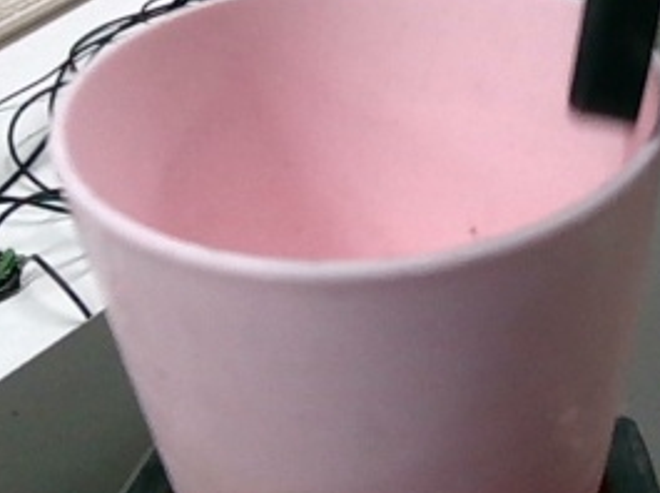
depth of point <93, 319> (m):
0.772
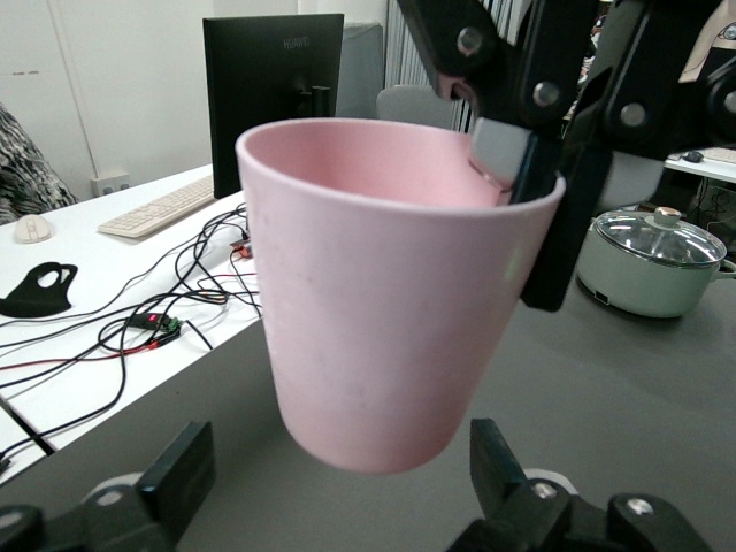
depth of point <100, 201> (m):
1.154
